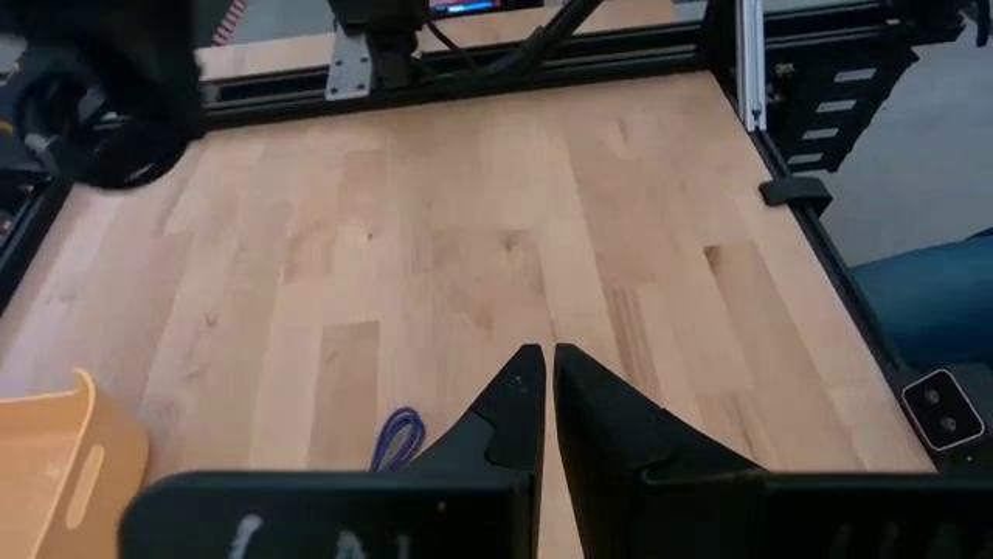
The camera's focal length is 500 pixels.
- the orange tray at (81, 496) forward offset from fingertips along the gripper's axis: 13 cm
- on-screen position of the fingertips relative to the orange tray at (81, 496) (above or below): above
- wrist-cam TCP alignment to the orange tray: left by 26 cm / down by 16 cm
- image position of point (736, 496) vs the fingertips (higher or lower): lower
